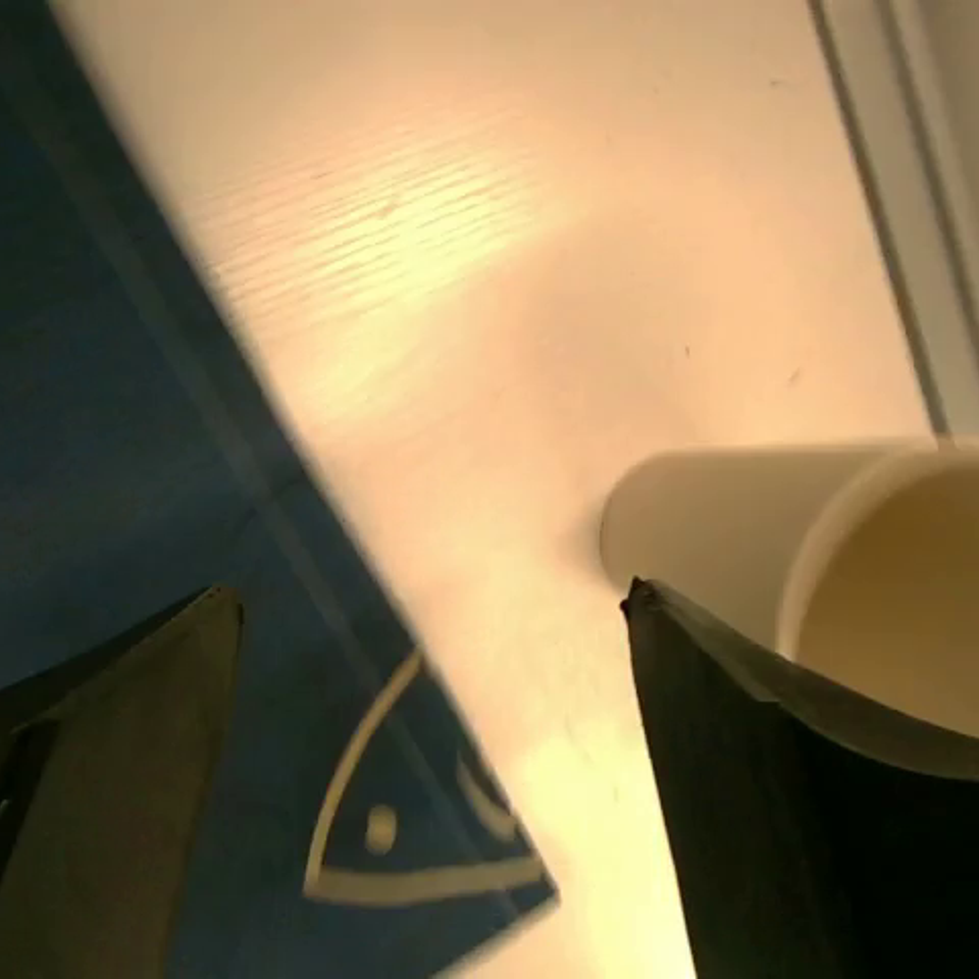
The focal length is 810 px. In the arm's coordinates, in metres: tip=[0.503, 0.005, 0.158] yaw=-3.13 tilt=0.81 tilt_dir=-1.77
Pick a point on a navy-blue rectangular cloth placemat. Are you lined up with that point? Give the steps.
Navy-blue rectangular cloth placemat: at (45, 447)
Going straight down, the gripper lands at: (368, 522)
Gap right in the image ≈ -0.098 m
Gap up in the image ≈ 0.027 m
Image right, in the arm's axes = (cos(yaw), sin(yaw)) = (cos(-3.13), sin(-3.13)) = (-1.000, -0.012)
Image up, in the arm's axes = (-sin(yaw), cos(yaw)) = (0.012, -1.000)
Move = gap right × image right + gap up × image up = -0.098 × (-1.000, -0.012) + 0.027 × (0.012, -1.000) = (0.098, -0.026) m
Target = tip + move = (0.503, 0.005) + (0.098, -0.026) = (0.601, -0.021) m
Distance to move = √(0.098² + (-0.026)²) = 0.101 m
Lined up (within 0.02 m)? 0.101 ≥ 0.02, so no
